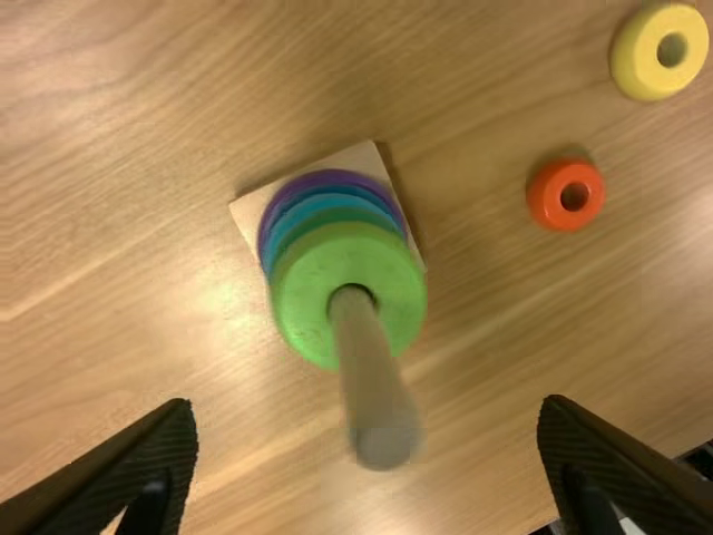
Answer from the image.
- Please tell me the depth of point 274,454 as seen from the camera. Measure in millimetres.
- It's about 298 mm away.
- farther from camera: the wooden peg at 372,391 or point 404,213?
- Point 404,213 is further away.
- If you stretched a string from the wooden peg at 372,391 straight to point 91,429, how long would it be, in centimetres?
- My estimate is 26.7 cm.
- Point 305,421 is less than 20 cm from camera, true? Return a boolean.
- false
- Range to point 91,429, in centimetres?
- 27.7 cm from the camera.
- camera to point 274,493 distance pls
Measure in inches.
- 12.1 in or so.
